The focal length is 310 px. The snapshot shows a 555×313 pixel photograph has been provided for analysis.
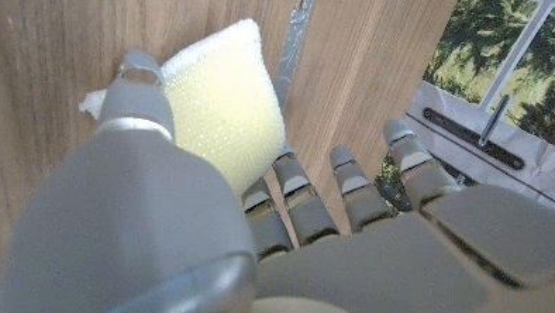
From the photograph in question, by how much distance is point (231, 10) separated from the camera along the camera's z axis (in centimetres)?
18.1

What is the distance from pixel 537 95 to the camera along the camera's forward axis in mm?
335

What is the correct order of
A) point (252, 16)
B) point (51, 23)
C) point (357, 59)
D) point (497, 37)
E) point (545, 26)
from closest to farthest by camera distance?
point (51, 23) < point (252, 16) < point (357, 59) < point (545, 26) < point (497, 37)

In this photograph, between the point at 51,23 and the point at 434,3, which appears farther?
the point at 434,3

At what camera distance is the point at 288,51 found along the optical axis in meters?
0.229

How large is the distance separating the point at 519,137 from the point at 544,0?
0.128 meters

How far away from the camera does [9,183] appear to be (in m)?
0.145

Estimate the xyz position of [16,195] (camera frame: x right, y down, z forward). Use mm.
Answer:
(-127, 17, 149)

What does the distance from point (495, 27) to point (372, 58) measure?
159mm

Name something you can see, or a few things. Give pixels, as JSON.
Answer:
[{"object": "pale yellow sponge", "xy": [227, 99]}]

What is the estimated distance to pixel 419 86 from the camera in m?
0.425

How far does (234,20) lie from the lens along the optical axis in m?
0.185

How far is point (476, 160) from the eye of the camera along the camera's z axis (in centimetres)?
38.4

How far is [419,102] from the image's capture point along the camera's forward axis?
1.400 feet

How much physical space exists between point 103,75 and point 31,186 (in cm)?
6.2

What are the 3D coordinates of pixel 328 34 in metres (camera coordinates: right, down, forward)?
(0.040, -0.089, 0.250)

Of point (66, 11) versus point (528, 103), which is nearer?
point (66, 11)

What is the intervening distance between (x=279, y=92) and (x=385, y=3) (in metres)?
0.129
